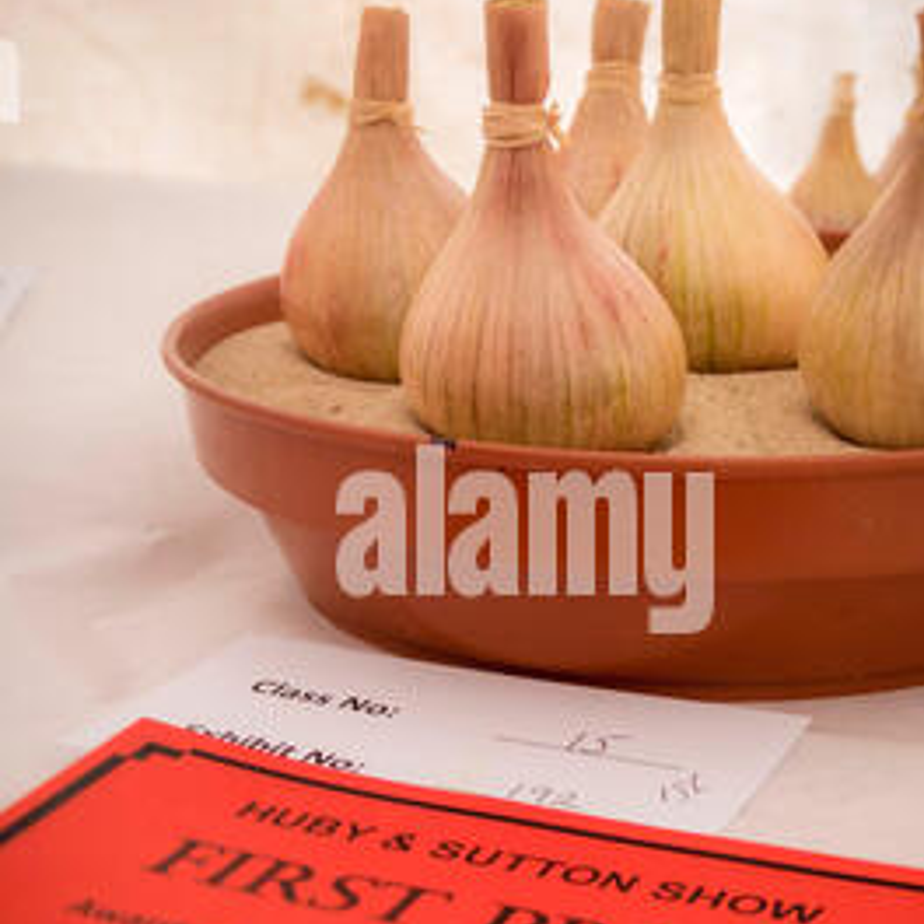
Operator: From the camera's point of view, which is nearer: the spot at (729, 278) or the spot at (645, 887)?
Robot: spot at (645, 887)
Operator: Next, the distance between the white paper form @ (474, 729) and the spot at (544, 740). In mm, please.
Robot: 12
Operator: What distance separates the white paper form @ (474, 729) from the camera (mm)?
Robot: 430
